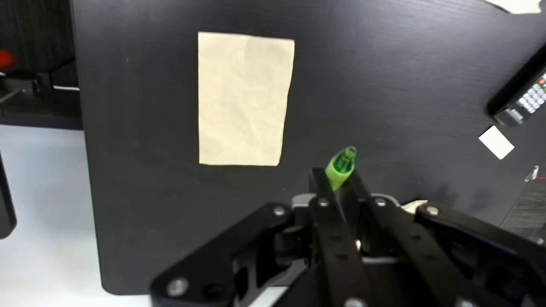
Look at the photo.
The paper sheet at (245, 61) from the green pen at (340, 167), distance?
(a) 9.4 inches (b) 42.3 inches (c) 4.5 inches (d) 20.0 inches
(a)
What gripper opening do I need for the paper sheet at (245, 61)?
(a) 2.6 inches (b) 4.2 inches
(b)
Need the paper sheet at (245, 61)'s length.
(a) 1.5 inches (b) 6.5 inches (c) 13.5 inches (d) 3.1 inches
(b)
